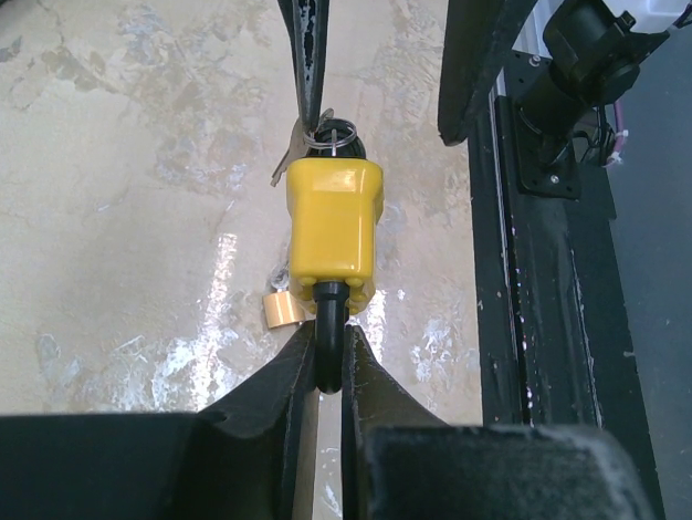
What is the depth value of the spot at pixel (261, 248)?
~36.2 cm
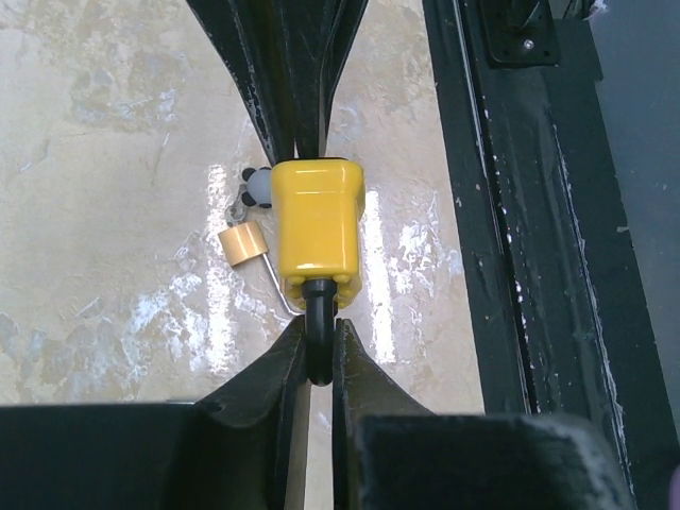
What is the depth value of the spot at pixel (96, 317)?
~28.2 cm
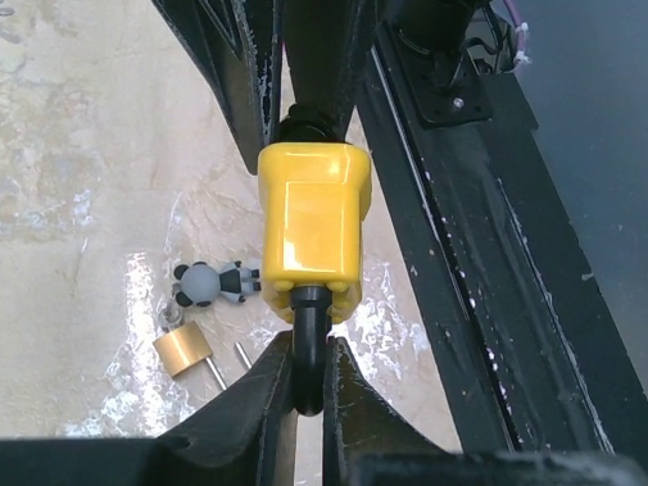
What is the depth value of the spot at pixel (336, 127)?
~15.2 cm
